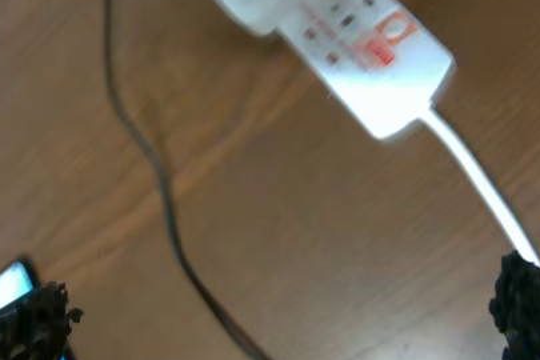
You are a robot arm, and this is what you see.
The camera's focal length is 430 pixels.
Operator: What's the horizontal offset of the phone located at column 16, row 282 from the tool tip in this view?
Robot: Relative to the jaws, the side-to-side position of the phone located at column 16, row 282 is 8.4 inches left.
Operator: distance from camera to the phone located at column 16, row 282?
Robot: Relative to the camera, the phone located at column 16, row 282 sits at a depth of 14.6 inches.
